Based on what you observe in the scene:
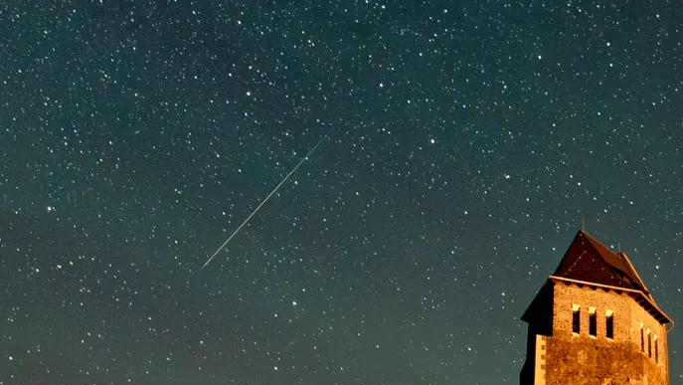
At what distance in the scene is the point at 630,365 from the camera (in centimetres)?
4053

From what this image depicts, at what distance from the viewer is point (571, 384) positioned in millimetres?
39757

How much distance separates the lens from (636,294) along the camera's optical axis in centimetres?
4274

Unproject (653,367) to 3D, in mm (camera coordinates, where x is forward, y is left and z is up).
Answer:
(41779, -13832, -7785)

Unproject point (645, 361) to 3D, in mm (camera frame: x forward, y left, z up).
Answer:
(41234, -13294, -7417)

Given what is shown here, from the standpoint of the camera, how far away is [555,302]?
41.5m

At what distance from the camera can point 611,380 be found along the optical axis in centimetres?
4009

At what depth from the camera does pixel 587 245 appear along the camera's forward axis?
45499 millimetres

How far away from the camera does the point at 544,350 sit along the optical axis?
40296 mm

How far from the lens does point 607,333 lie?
136 feet

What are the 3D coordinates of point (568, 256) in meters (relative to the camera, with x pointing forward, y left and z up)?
(44.51, -10.62, -3.01)

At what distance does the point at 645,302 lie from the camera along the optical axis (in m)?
43.3
